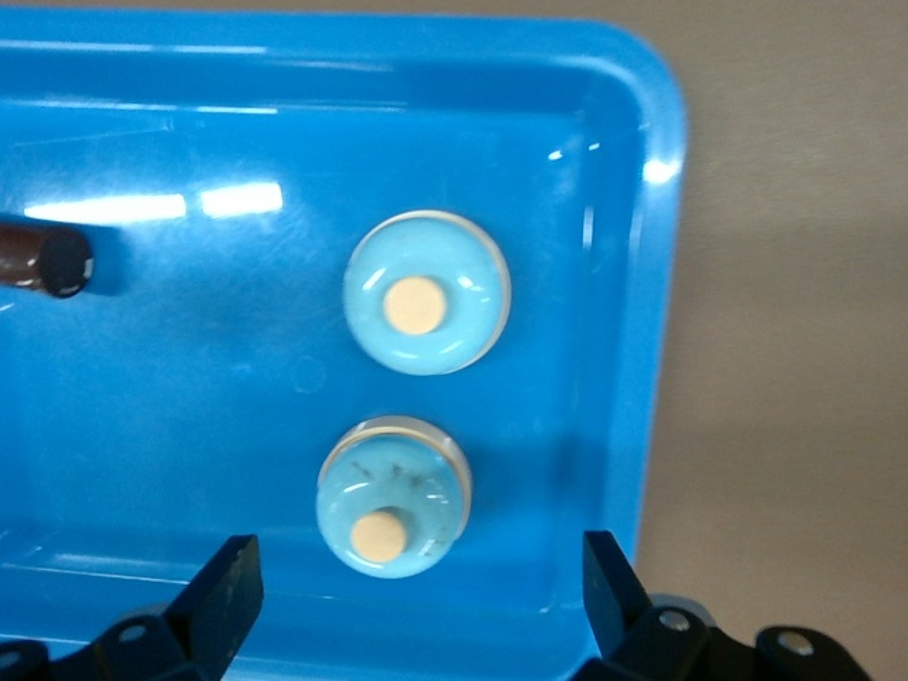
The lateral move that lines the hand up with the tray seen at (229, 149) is 80 mm to the left.
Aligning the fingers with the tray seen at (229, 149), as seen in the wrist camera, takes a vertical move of 130 mm up.
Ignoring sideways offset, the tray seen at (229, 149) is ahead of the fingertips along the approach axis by 71 mm.
